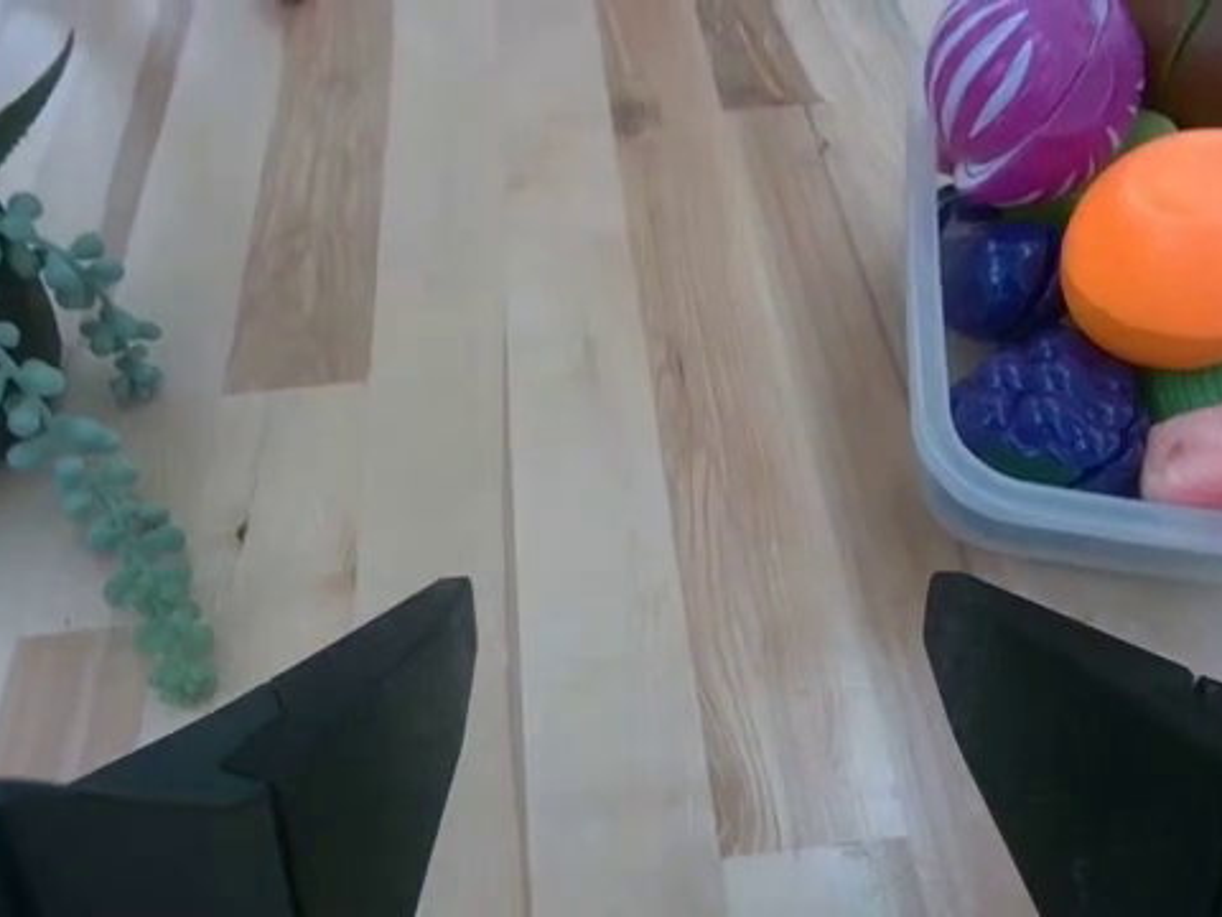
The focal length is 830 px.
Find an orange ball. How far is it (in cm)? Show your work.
Pixel: (1207, 227)
Opposite edges: (1202, 131), (1202, 368)
Apparent size = 368 - 131 = 237 px
Real size ≈ 5.2 cm
Distance from the camera = focal length × real size / apparent size = 830 × 5.2 / 237 = 18.2 cm
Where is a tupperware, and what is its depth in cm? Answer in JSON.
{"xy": [1014, 518], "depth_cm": 17.8}
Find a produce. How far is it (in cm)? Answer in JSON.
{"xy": [1032, 59], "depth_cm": 19.8}
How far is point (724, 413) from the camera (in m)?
0.250
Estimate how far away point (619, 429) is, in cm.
24.7
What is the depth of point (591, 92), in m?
0.330
